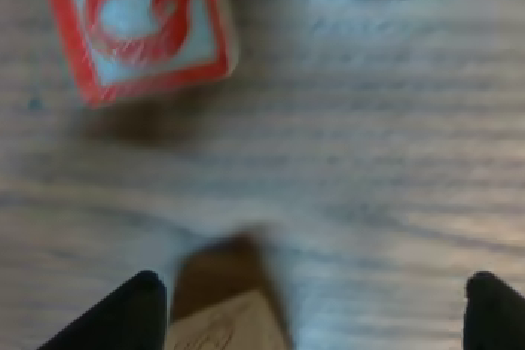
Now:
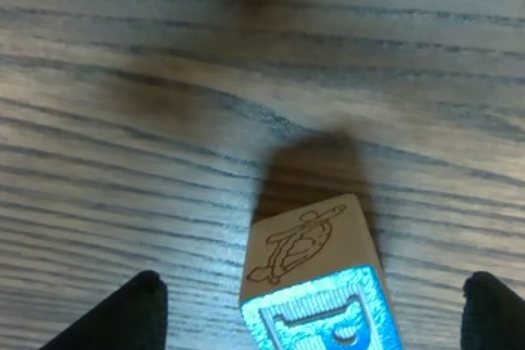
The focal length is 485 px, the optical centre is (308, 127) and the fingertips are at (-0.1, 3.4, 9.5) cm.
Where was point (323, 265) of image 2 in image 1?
out of view
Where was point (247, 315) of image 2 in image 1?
out of view
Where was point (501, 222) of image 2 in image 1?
[395, 305]
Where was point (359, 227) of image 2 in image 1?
[259, 324]
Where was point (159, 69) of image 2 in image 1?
[71, 196]
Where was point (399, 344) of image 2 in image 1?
out of view
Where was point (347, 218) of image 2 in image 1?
[249, 316]
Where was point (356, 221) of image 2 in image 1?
[256, 318]
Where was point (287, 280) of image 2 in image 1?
out of view
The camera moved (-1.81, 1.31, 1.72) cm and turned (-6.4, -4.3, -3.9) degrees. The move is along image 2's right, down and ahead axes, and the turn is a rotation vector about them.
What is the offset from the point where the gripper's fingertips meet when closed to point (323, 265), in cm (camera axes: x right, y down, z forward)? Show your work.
Match in image 1: out of view, so can't triangulate
Depth by eye ≈ 10.2 cm
Right of the camera = (x - centre x) · depth / focal length = (323 - 308) · 10.2 / 485 = 0.3 cm
Down from the camera = (y - centre y) · depth / focal length = (265 - 127) · 10.2 / 485 = 2.9 cm
From the fingertips = (right, down, depth) - fingertips = (0.3, 2.9, 10.2) - (-0.1, 3.4, 9.5) = (0.4, -0.5, 0.7) cm
If I closed now, would that point be between the fingertips? maybe
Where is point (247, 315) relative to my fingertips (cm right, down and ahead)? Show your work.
Match in image 1: out of view, so can't triangulate
Depth by eye ≈ 10.2 cm
Right of the camera = (x - centre x) · depth / focal length = (247 - 308) · 10.2 / 485 = -1.3 cm
Down from the camera = (y - centre y) · depth / focal length = (315 - 127) · 10.2 / 485 = 4.0 cm
From the fingertips = (right, down, depth) - fingertips = (-1.3, 4.0, 10.2) - (-0.1, 3.4, 9.5) = (-1.2, 0.6, 0.7) cm
If I closed now, would that point be between the fingertips? yes
